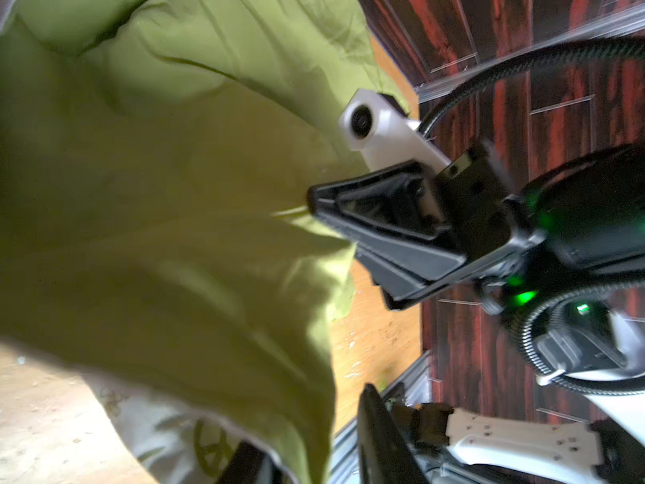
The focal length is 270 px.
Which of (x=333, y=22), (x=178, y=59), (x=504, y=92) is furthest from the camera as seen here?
(x=504, y=92)

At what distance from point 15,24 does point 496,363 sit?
0.935 m

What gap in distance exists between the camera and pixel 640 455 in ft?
0.979

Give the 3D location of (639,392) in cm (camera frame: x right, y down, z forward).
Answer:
(21.7, 9.7, 18.5)

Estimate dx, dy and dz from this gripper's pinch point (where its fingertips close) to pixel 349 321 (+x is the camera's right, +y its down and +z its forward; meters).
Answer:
(0.049, 0.078, 0.382)

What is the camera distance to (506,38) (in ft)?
2.086

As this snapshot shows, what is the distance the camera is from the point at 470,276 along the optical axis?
0.477ft

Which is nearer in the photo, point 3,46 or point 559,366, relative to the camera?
point 3,46

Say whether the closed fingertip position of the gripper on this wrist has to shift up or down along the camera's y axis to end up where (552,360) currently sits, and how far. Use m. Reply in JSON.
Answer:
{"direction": "down", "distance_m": 0.024}

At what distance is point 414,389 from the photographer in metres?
0.702

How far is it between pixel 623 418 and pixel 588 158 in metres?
0.216

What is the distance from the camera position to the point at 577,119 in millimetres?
628

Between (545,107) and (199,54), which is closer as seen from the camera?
(199,54)

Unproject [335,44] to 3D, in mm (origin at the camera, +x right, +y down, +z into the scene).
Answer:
(14, -213, 319)

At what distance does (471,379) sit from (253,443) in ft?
2.823

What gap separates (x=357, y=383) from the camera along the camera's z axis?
490mm

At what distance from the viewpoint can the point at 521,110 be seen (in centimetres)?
69.3

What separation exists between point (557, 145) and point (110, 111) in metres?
0.848

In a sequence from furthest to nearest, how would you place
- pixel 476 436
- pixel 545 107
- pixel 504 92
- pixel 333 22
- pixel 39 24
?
pixel 504 92
pixel 545 107
pixel 476 436
pixel 333 22
pixel 39 24

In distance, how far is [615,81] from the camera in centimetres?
59.5

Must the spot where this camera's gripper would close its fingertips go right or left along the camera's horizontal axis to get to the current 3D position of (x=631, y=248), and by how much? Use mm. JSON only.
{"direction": "right", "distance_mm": 153}

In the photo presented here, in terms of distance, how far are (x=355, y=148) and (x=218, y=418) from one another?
0.562ft

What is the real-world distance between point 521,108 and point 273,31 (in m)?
0.707

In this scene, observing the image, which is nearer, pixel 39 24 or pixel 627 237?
pixel 627 237

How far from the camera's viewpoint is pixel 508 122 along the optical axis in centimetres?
70.8

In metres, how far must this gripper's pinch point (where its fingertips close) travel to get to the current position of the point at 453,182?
0.128

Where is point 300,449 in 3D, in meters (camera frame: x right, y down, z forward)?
(-0.006, 0.054, 0.075)
